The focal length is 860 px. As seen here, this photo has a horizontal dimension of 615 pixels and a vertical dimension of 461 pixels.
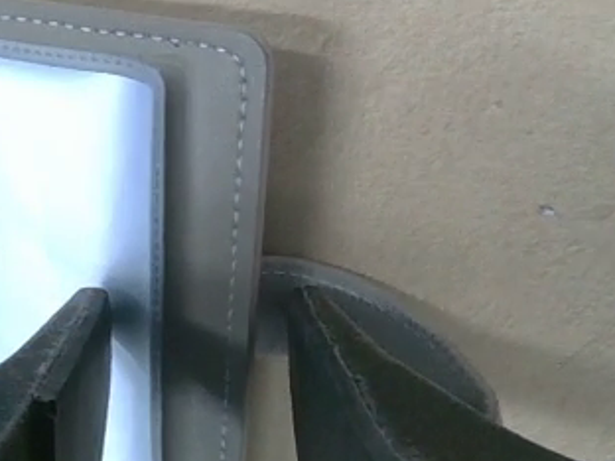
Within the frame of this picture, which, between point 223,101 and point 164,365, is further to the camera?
point 164,365

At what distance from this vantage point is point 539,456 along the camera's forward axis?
81 mm

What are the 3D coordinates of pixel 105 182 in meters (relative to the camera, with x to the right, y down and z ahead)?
(-0.035, -0.008, 0.143)

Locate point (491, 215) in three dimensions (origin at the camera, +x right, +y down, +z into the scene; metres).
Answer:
(0.029, -0.002, 0.142)

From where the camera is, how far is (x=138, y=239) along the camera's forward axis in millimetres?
146

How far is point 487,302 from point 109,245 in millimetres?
65

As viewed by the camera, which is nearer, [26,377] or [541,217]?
[26,377]

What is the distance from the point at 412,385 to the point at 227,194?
0.054m

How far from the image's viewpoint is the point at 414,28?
0.435 ft

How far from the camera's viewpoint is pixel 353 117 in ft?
0.460

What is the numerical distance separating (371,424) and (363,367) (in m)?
0.018

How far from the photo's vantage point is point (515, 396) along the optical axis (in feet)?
0.507

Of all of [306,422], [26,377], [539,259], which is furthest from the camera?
[539,259]

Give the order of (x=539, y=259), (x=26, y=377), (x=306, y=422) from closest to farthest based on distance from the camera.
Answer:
(x=26, y=377)
(x=306, y=422)
(x=539, y=259)

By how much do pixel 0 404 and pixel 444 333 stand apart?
0.084m

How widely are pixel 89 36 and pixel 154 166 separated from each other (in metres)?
0.024

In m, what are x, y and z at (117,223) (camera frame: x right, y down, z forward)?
(-0.033, -0.001, 0.145)

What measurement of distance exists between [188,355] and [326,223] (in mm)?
35

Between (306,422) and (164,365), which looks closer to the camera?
(306,422)

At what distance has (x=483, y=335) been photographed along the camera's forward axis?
151 millimetres

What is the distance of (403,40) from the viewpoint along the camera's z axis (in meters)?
0.134

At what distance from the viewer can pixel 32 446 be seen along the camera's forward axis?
8.3cm

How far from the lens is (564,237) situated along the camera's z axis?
0.141m
